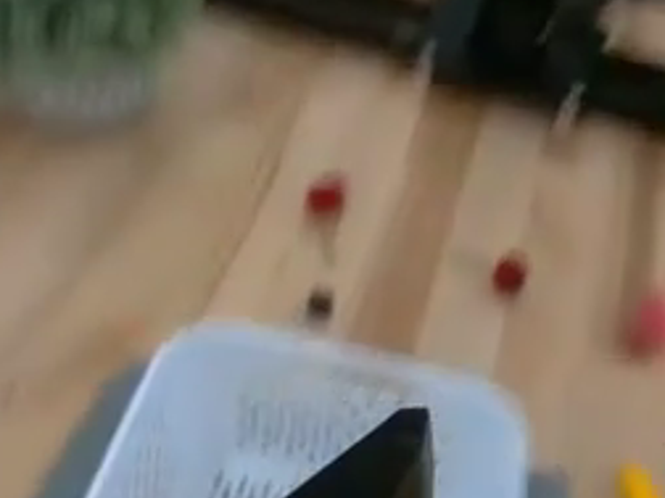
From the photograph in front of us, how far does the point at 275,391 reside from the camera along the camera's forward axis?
373mm

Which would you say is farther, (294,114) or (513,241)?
(294,114)

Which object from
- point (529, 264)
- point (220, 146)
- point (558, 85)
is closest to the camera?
point (529, 264)

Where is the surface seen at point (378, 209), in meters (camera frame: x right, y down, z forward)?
(0.030, -0.024, 0.533)

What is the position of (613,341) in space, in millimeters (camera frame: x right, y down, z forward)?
(163, 53, 475)

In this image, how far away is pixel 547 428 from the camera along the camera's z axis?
43.2cm

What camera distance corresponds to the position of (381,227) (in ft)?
1.714

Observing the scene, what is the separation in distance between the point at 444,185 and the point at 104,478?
1.016ft

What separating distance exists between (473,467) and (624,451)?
0.114 meters

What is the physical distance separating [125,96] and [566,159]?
286 millimetres

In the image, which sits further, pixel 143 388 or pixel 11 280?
pixel 11 280

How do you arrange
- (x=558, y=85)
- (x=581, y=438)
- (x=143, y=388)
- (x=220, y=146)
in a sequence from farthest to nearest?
1. (x=558, y=85)
2. (x=220, y=146)
3. (x=581, y=438)
4. (x=143, y=388)

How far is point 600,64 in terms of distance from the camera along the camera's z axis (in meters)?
0.621

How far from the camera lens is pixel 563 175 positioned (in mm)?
569

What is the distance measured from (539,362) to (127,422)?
0.233 m

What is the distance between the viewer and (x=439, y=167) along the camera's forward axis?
1.843ft

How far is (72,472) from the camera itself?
0.400 m

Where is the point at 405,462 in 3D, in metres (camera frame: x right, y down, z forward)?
(0.008, 0.022, 0.086)

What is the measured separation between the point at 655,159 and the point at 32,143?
0.408 meters

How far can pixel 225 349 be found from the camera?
35.7 centimetres

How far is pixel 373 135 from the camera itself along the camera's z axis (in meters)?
0.579

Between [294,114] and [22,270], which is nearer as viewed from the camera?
[22,270]

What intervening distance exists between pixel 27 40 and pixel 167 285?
14.4 centimetres
